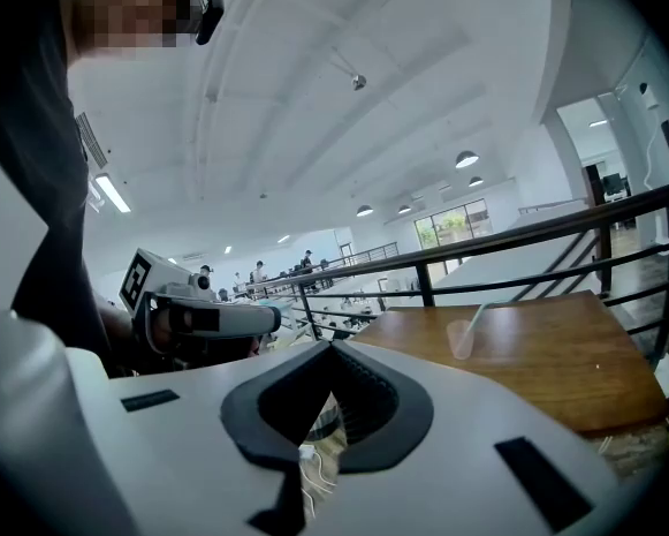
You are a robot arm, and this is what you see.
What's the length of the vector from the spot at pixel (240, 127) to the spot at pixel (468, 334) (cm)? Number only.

380.0

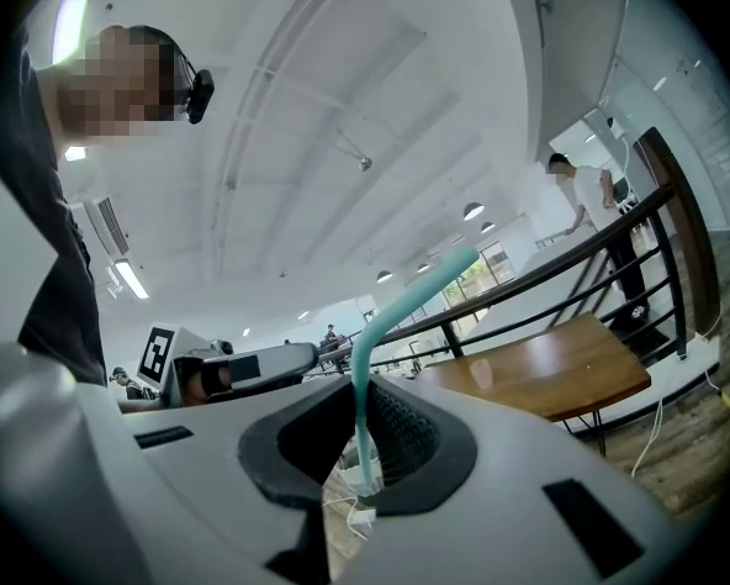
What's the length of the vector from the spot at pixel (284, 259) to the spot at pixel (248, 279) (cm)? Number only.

118.8

